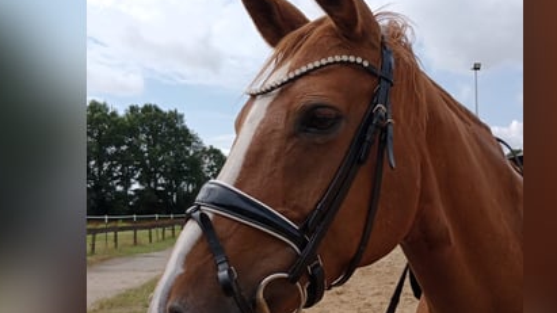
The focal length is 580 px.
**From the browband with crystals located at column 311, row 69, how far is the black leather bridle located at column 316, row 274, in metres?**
Around 0.322 metres

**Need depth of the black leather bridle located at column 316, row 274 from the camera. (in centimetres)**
Around 90.2 centimetres

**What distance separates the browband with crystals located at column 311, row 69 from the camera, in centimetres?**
Around 92.1 centimetres

